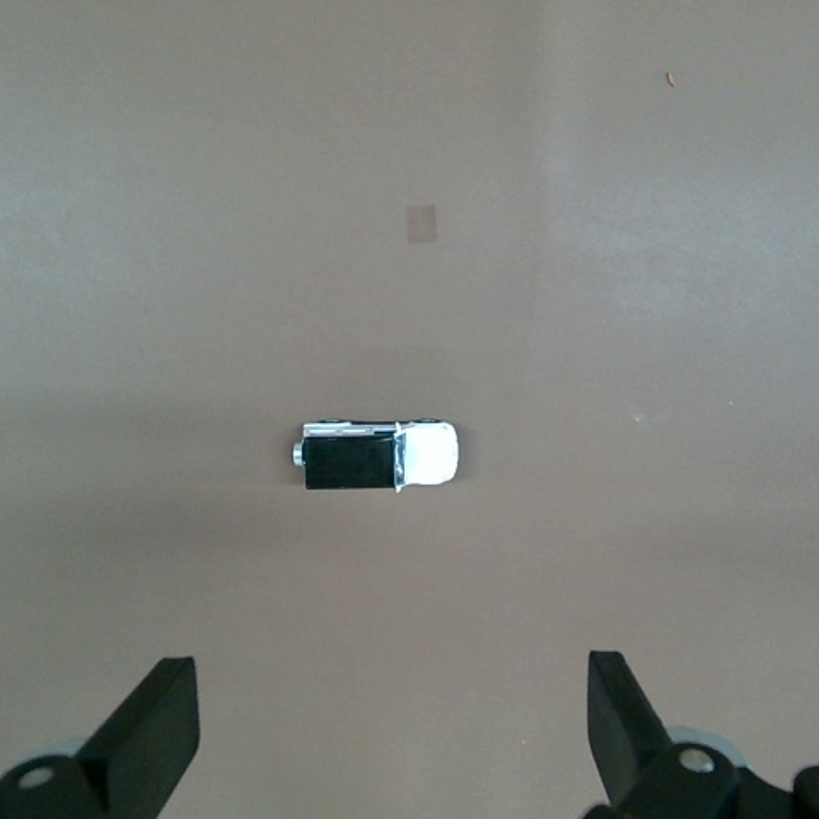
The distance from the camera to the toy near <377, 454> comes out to 21 inches.
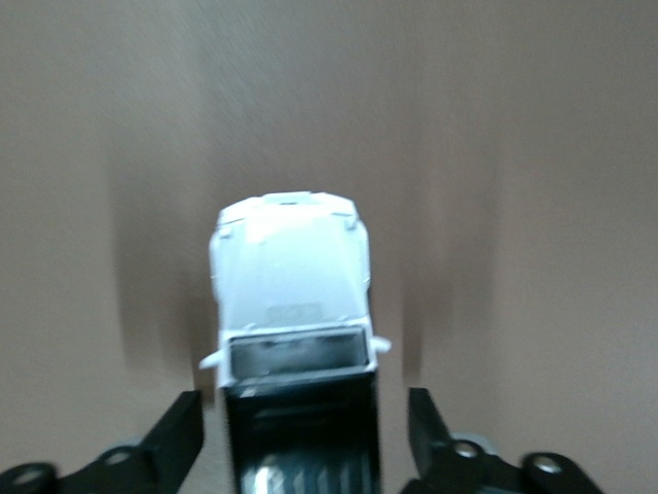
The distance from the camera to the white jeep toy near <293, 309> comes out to 5 inches.
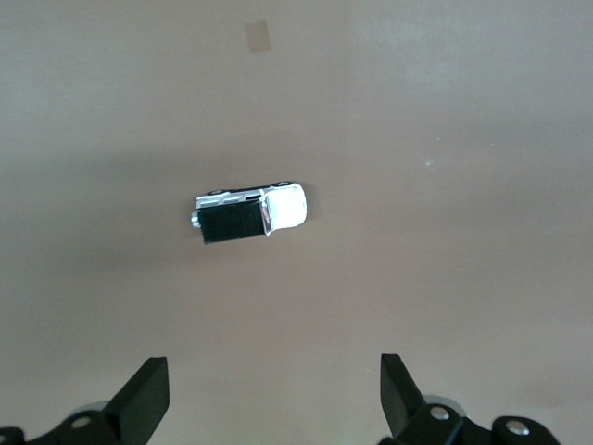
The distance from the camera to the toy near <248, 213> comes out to 16 inches.
